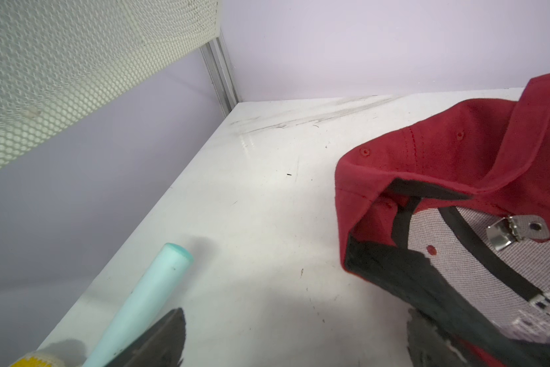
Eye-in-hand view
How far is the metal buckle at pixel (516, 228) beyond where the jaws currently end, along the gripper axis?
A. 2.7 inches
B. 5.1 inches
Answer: A.
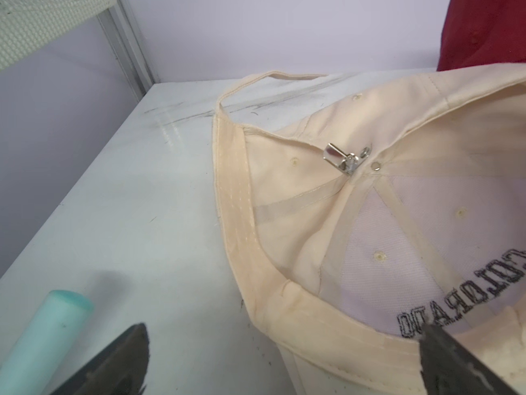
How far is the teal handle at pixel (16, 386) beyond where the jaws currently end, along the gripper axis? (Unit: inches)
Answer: 0.6 inches
